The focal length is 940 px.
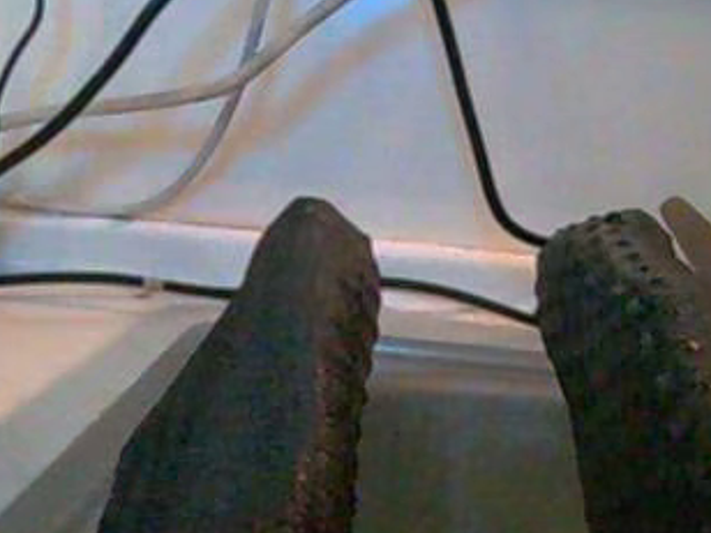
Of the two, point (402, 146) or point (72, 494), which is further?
point (402, 146)

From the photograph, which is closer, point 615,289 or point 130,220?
point 615,289

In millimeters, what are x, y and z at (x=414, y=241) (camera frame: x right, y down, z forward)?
(32, -14, 496)

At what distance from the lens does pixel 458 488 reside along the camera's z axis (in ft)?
1.344

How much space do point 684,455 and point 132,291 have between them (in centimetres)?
43.7

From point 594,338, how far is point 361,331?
0.022 metres

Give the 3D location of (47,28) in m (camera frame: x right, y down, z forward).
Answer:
(-0.161, -0.125, 0.483)

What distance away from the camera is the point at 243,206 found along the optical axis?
1.643 ft

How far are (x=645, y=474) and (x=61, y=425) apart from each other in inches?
11.04

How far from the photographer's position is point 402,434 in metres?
0.402

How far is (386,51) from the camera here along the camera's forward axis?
0.472 metres

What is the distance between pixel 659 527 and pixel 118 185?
45.9cm

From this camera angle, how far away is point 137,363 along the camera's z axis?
0.390 meters

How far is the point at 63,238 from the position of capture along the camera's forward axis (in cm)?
49.8

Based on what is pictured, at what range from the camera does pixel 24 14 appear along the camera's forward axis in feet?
1.587

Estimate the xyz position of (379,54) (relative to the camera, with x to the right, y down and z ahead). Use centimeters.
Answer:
(1.3, -11.0, 47.3)

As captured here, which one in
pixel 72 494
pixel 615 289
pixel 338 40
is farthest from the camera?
pixel 338 40

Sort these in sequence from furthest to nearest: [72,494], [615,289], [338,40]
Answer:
1. [338,40]
2. [72,494]
3. [615,289]

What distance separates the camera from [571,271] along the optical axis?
0.094 metres

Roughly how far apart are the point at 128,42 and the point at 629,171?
25.7cm

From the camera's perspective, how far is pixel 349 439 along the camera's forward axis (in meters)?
0.075

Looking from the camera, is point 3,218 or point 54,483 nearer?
point 54,483

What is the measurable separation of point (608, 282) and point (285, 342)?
0.031m
